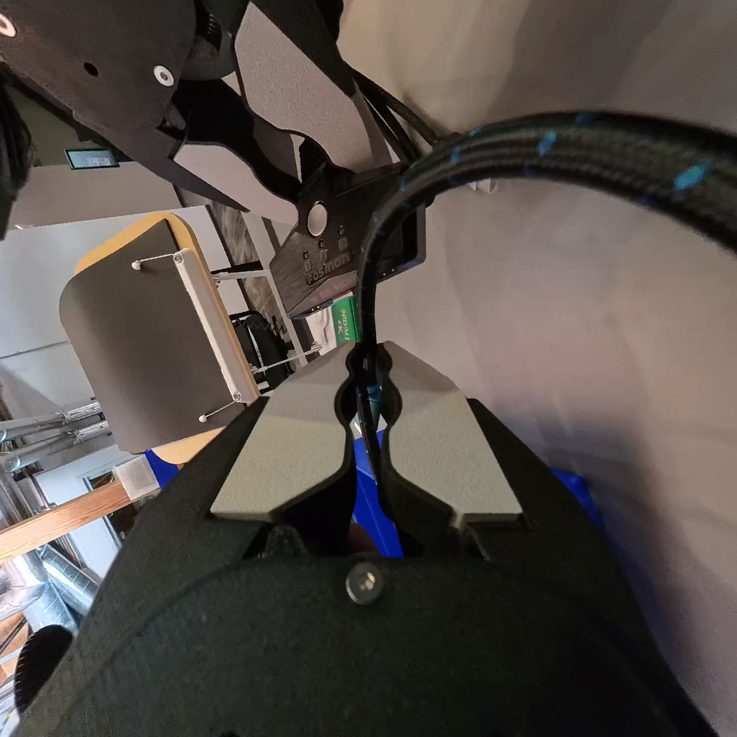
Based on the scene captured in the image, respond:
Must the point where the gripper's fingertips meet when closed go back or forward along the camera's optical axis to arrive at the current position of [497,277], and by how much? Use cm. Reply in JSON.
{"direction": "forward", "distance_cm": 8.0}

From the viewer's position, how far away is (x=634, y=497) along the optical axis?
0.648ft

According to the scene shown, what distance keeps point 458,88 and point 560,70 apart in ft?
0.22

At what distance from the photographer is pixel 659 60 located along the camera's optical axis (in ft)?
0.41

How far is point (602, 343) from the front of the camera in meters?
0.18

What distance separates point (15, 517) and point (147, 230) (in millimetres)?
3223

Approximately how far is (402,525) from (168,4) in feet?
0.52

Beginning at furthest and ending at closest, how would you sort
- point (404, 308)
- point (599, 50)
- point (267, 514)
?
point (404, 308) > point (599, 50) > point (267, 514)

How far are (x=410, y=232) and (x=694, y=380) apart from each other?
0.518ft

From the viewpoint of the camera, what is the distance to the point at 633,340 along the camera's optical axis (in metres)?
0.17

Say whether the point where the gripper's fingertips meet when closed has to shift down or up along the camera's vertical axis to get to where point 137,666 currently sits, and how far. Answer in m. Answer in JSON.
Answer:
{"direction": "down", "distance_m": 0.050}

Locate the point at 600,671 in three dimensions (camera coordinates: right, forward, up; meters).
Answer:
(0.030, 0.040, -0.040)

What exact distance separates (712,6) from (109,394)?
74.2cm

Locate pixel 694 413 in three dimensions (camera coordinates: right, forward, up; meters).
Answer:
(0.165, 0.157, -0.023)

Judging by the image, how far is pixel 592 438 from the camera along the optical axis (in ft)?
0.68

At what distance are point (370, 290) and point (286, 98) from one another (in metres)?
0.09

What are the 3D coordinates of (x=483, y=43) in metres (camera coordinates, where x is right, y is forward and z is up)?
(0.065, 0.175, 0.184)

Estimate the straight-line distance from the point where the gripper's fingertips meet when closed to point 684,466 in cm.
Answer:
18.6

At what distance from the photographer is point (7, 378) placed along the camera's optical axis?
344.8 cm

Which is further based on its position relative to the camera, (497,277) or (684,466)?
(497,277)

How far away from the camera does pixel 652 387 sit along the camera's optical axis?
16.8 centimetres

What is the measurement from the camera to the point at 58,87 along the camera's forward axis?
0.11m

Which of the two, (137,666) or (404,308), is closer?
(137,666)

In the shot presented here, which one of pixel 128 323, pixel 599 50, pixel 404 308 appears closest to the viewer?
pixel 599 50

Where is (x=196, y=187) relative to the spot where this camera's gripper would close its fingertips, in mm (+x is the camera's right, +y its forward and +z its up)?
(-85, 10, 79)

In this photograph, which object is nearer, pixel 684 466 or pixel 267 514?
pixel 267 514

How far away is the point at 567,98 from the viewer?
15.3 centimetres
